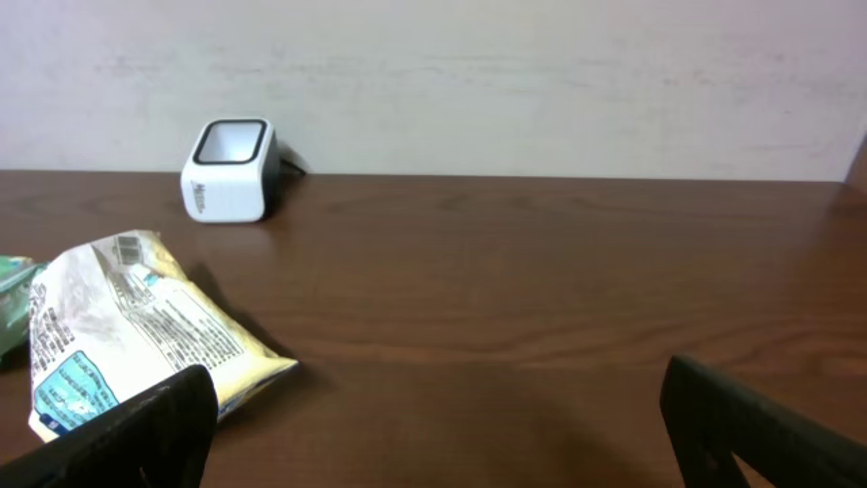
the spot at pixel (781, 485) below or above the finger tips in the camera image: below
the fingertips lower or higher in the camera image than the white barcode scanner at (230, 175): lower
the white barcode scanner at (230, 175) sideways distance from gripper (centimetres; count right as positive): -21.4
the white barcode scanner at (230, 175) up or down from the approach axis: down
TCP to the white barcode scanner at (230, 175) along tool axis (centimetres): 38.1
